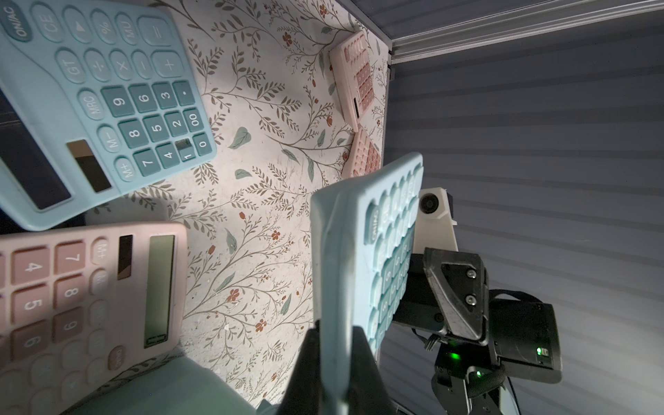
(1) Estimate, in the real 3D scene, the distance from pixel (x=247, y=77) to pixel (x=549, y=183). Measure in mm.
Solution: They're about 574 millimeters apart.
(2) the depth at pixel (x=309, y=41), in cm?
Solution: Somewhere near 33.4 centimeters.
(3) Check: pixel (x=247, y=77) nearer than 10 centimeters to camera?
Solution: no
